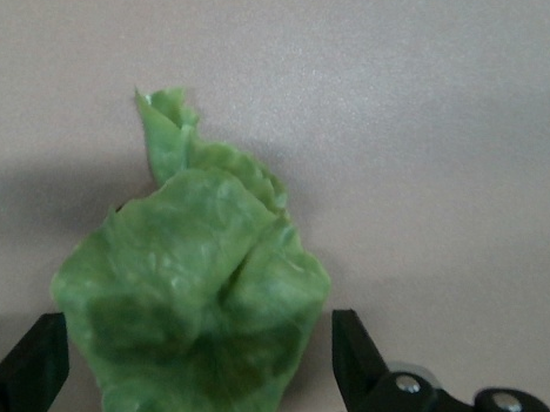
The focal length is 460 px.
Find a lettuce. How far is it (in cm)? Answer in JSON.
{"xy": [189, 298], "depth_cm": 14.7}
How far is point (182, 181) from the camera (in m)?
0.15
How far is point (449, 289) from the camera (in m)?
0.17
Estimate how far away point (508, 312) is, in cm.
17.6
